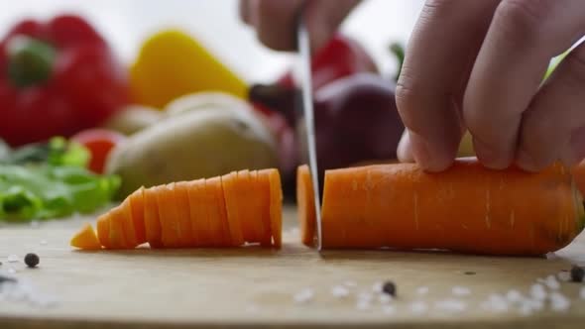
Guess the length of the carrot slice at <305, 206>.
Answer: Approximately 33 mm.
Which sits in front relative to the camera, the carrot slice at <305, 206> or the potato at <193, 149>?
Answer: The carrot slice.
What length does the sliced carrot pile at <194, 215> have?
Answer: Approximately 82 mm.
Compute the depth of the sliced carrot pile at <194, 215> in camera coordinates.
Answer: Approximately 494 mm.
Actual length of the potato at <193, 149>, please.
Answer: Approximately 85 mm.
